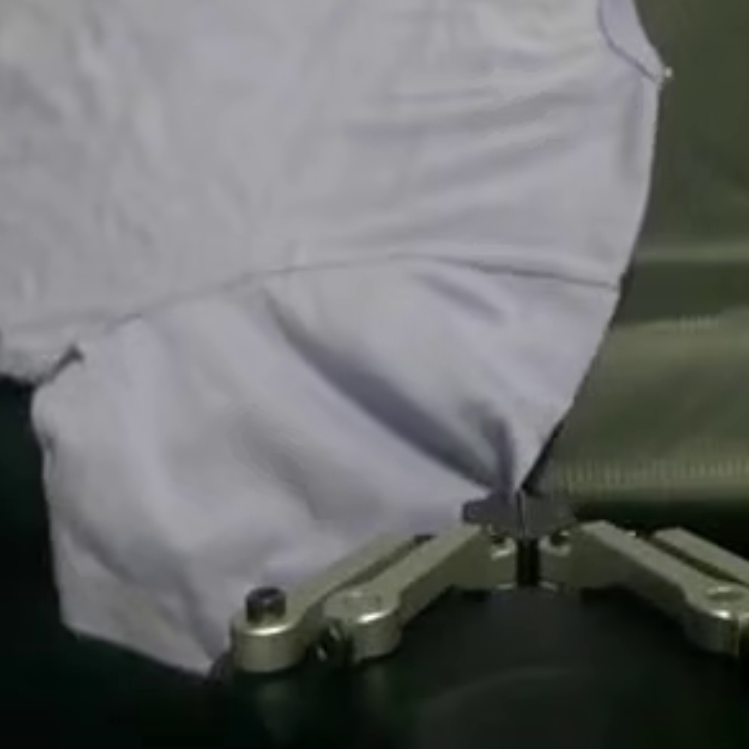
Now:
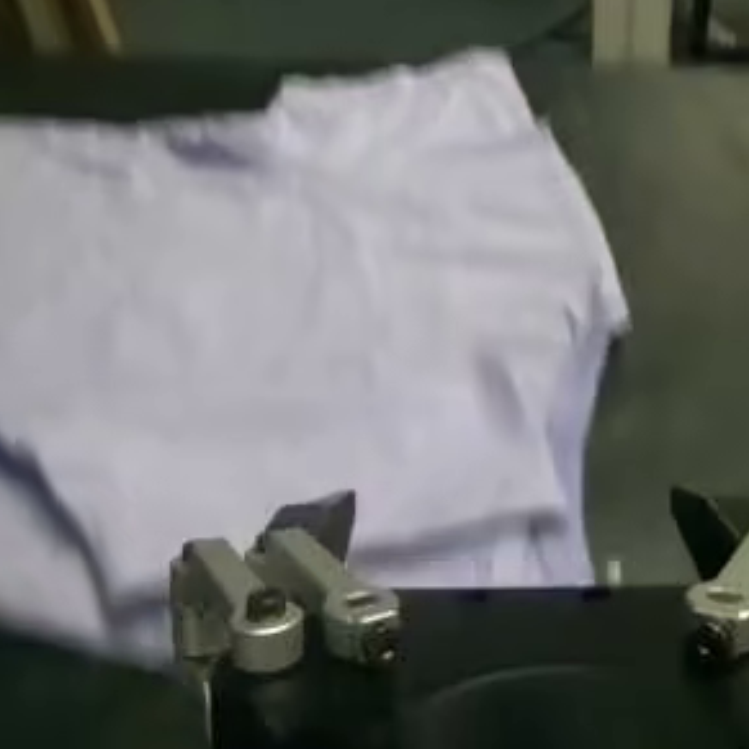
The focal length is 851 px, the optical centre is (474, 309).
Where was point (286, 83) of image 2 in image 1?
out of view
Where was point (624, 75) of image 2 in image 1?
out of view
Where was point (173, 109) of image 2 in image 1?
out of view
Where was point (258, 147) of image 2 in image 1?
out of view
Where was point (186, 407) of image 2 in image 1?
[300, 16]
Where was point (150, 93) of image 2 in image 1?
out of view
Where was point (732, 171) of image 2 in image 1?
out of view
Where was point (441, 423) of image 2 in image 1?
[516, 0]
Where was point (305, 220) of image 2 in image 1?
out of view
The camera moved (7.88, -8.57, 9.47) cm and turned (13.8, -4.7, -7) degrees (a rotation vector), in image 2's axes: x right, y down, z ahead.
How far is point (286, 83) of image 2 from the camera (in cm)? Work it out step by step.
In image 1: out of view, so can't triangulate
Depth by eye ≈ 57.8 cm
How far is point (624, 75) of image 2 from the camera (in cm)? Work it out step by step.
In image 1: out of view, so can't triangulate
Depth by eye ≈ 56.1 cm
